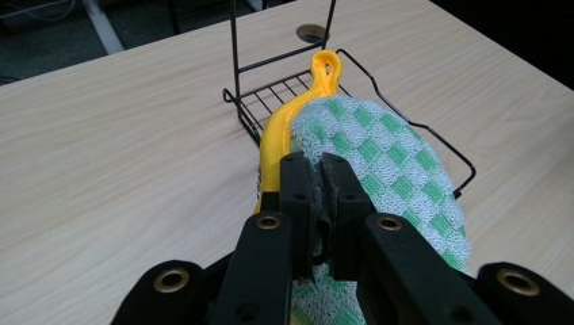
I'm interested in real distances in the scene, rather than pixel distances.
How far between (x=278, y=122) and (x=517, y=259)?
0.883 ft

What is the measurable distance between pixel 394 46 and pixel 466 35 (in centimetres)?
13.6

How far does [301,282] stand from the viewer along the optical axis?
0.088 meters

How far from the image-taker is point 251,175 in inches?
11.37

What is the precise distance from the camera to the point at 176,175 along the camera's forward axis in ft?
0.923

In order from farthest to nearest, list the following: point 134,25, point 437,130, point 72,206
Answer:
point 134,25
point 437,130
point 72,206

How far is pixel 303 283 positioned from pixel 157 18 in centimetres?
170.5

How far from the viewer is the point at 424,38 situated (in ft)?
1.463

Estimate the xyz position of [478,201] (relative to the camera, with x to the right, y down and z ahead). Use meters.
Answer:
(0.194, 0.039, 0.295)

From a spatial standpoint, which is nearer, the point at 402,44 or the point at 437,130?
the point at 437,130

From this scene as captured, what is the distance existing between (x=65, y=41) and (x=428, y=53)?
1508 mm

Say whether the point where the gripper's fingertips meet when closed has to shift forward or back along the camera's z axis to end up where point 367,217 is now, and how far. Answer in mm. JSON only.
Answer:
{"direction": "back", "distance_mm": 37}

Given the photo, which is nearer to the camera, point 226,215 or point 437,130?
point 226,215

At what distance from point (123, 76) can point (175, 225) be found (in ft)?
0.673

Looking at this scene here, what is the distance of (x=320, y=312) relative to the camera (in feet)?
0.286

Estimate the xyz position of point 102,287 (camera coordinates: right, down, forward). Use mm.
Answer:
(-142, 96, 224)

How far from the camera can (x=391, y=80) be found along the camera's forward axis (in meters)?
0.385

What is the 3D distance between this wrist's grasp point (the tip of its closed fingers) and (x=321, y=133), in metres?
0.030

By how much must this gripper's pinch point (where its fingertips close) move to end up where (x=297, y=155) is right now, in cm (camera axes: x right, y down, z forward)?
(-0.6, -1.1, 0.6)

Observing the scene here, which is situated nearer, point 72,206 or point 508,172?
point 72,206

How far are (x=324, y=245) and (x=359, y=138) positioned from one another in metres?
0.066

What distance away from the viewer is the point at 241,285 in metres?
0.054

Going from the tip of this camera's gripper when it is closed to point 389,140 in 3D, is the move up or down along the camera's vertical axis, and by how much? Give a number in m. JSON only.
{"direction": "up", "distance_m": 0.018}

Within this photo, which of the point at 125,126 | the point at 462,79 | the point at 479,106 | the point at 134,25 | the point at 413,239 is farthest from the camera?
the point at 134,25

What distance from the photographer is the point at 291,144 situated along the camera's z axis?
13.6 centimetres

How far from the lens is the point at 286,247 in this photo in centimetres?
6.4

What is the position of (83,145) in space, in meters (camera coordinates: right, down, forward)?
(-0.203, -0.017, 0.290)
